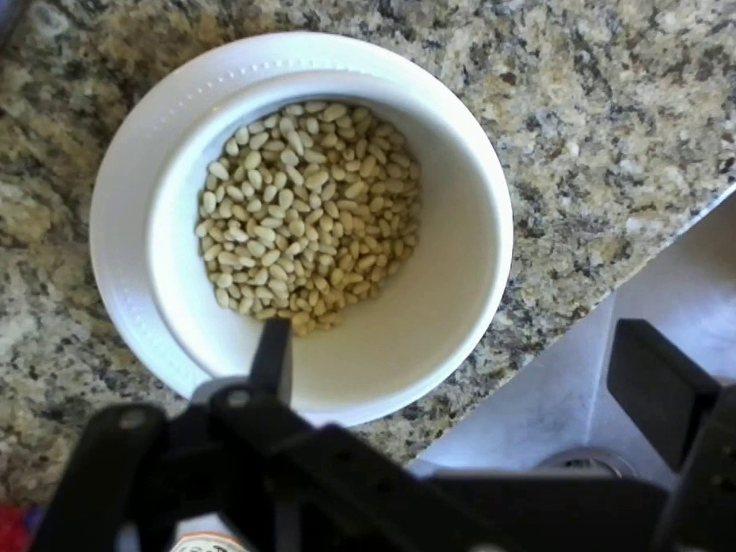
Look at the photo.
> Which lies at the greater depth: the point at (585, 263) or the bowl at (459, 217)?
The point at (585, 263), I'd say.
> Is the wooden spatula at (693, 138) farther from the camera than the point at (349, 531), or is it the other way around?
I can't spot any wooden spatula.
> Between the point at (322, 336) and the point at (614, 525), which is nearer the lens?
The point at (614, 525) is closer.
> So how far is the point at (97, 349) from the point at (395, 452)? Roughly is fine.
Just about 168 mm.
